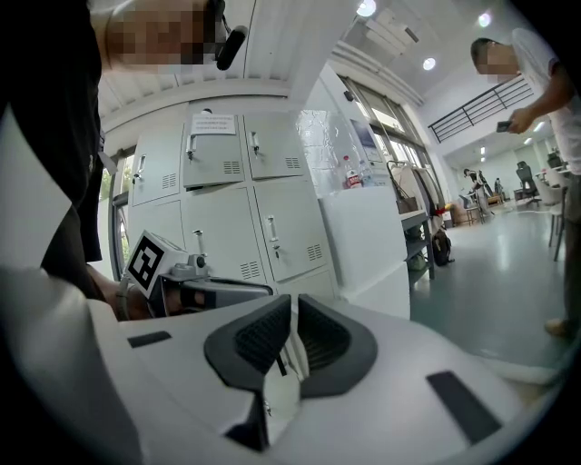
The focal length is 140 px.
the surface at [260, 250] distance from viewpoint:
0.546 meters
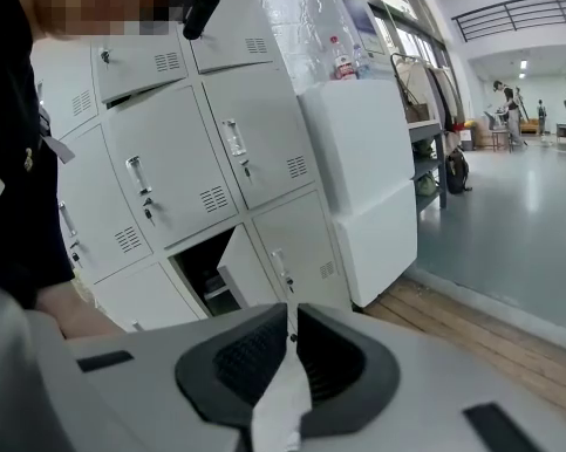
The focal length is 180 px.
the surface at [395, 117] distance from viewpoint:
0.644 meters
